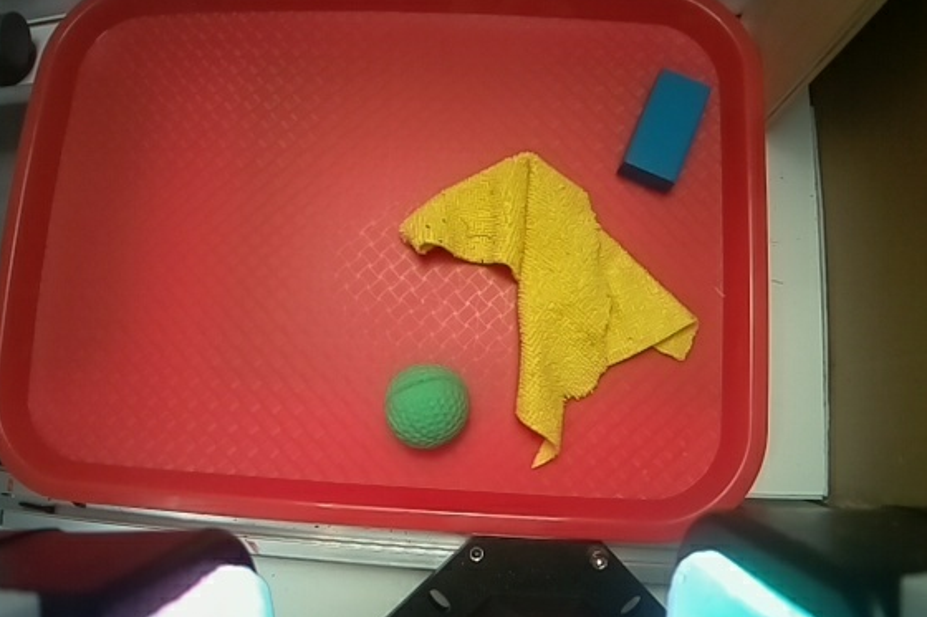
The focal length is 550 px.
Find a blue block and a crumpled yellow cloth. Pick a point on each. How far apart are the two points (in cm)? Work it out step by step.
Blue block: pixel (666, 126), depth ~ 29.0 cm
Crumpled yellow cloth: pixel (568, 283), depth ~ 28.0 cm
Difference across the image ~ 10.4 cm
Depth difference = 29.0 - 28.0 = 1.0 cm
Total distance = sqrt(difference across the image**2 + depth difference**2) = sqrt(10.4**2 + 1.0**2) = 10.4 cm
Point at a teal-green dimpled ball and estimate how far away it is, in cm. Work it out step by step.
Pixel: (427, 407)
Edges: (386, 407), (469, 407)
Apparent span = 469 - 386 = 83 px
Actual span ~ 3.9 cm
Depth = focal length * actual span / apparent span = 550 * 3.9 / 83 = 25.8 cm
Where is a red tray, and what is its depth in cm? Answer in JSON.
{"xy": [47, 210], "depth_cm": 30.1}
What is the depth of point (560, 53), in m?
0.308
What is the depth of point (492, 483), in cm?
28.3
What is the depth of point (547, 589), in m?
0.256
